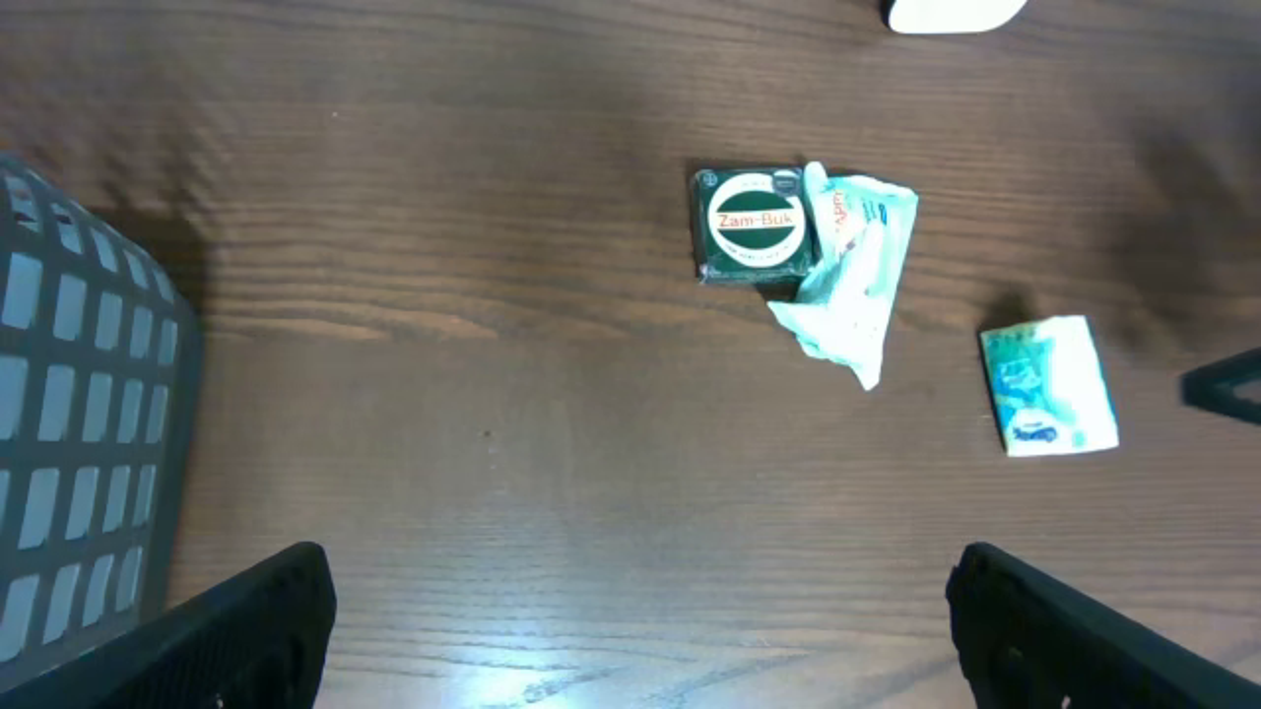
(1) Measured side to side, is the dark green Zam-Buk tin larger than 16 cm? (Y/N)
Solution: N
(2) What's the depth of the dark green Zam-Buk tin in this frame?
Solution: Around 36.0 cm.
